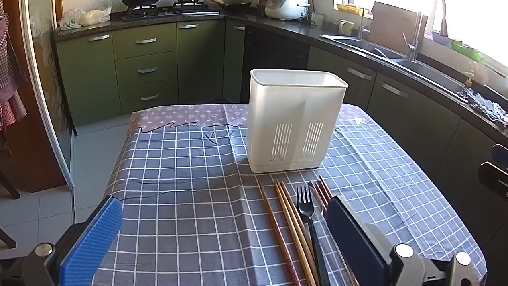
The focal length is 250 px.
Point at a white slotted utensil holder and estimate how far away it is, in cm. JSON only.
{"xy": [295, 121], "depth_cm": 35.9}
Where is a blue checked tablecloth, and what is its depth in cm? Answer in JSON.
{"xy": [193, 228], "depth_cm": 31.9}
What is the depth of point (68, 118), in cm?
156.1
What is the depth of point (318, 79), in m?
0.392
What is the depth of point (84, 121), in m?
1.672
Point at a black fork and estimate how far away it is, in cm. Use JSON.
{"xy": [319, 269], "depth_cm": 25.7}
